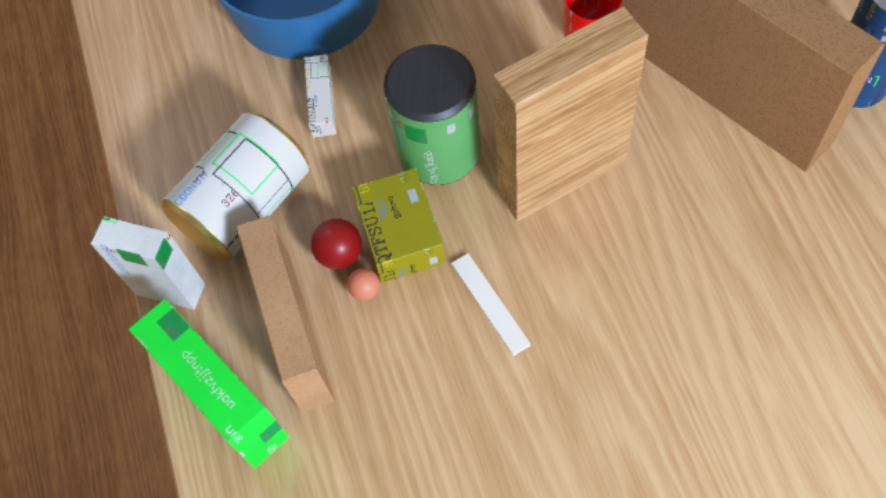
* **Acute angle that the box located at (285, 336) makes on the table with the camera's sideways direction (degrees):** 71
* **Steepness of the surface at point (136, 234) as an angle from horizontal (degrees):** 0
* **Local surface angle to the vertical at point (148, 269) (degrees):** 0
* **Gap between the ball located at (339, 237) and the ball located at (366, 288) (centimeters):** 0.7
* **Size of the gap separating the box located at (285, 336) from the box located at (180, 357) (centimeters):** 2.1
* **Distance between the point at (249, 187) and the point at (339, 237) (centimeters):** 8.4
